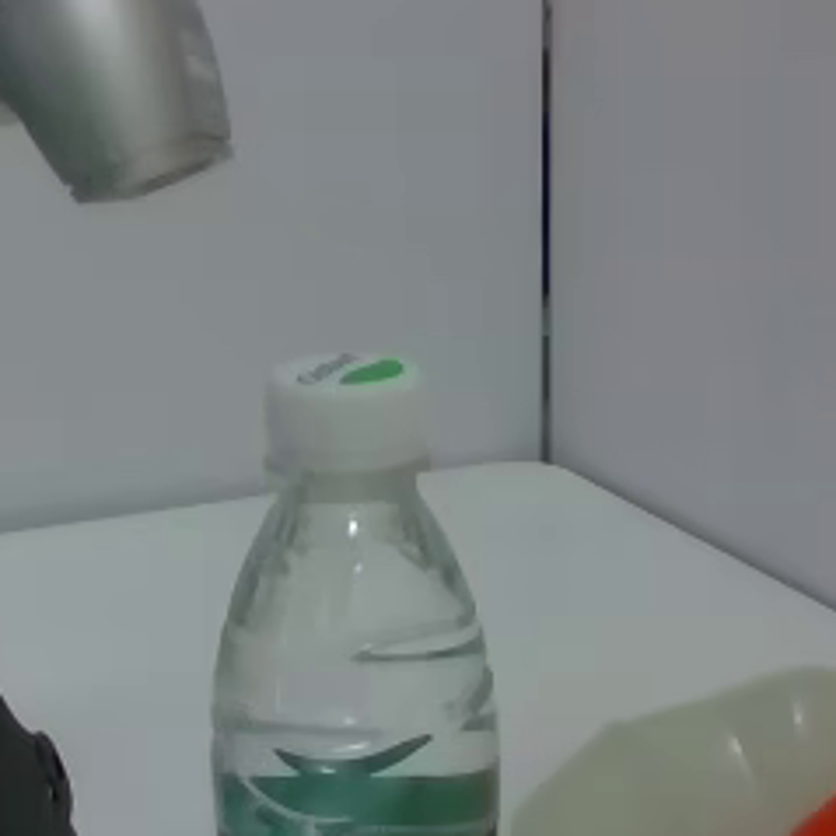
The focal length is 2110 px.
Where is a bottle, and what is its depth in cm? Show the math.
Position in the image: (351, 659)
Opposite edges: (218, 787), (494, 787)
Span in pixels = 494 − 218 = 276 px
Physical span ≈ 5.6 cm
Distance = focal length × physical span / span in pixels = 2110 × 5.6 / 276 = 42.8 cm
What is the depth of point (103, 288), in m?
0.891
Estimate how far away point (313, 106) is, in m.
0.894
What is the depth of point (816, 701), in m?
0.559
